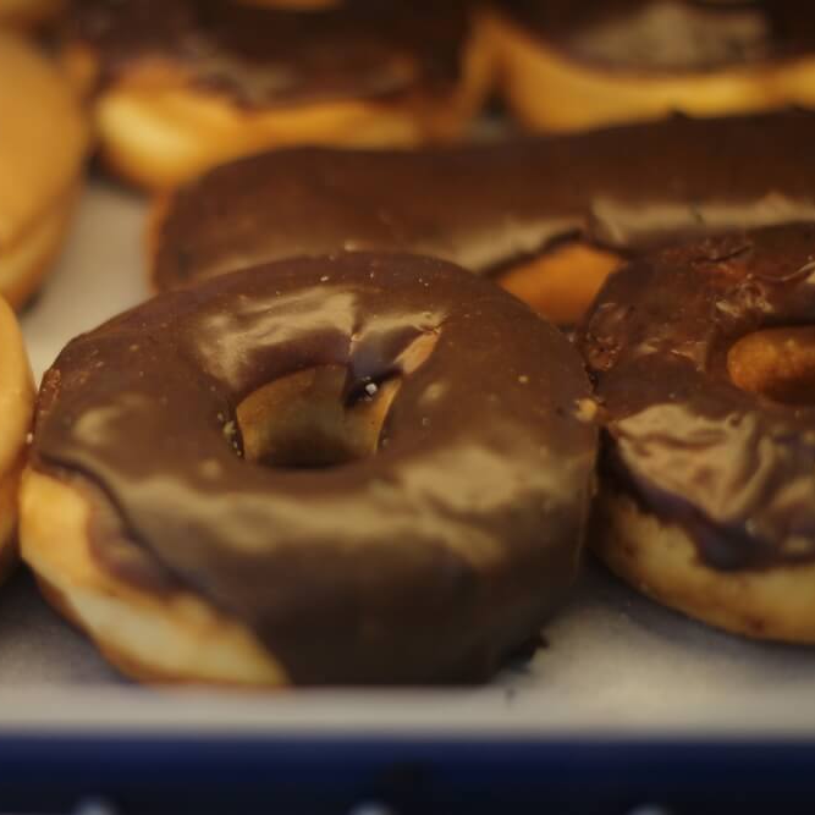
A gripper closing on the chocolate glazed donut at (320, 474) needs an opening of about 9.1 centimeters.
